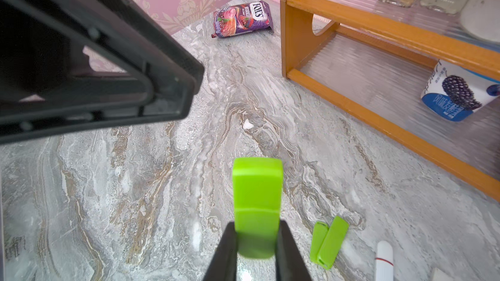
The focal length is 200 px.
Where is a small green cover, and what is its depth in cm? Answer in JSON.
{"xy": [257, 173], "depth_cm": 7.0}
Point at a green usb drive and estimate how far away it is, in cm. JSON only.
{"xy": [321, 227], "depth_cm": 26.1}
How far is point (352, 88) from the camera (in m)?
0.38
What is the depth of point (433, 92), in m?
0.30
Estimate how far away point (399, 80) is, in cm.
36.9
